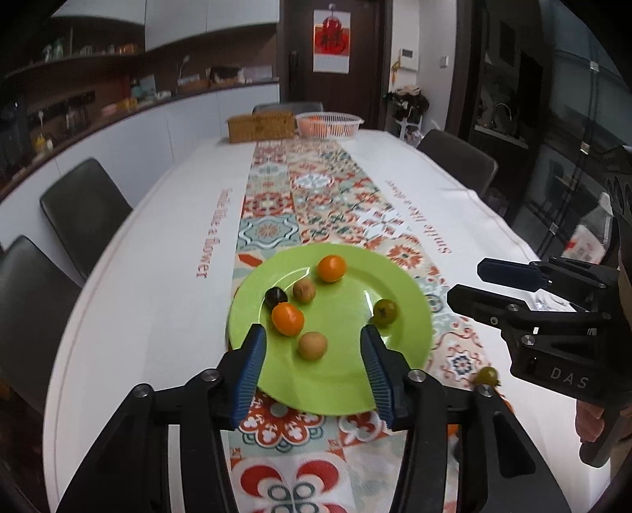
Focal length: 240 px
The range from the camera to pixel [363, 216] is 17 in.
Depth-wise, of pixel [131, 218] and pixel [198, 266], the nearer is pixel [198, 266].
Pixel [355, 275] appears at a camera distance of 12 in.
Taking depth into account, pixel [179, 297] and pixel [131, 218] are 13 in apart.
The distance from the camera to pixel [179, 297] is 11 in.
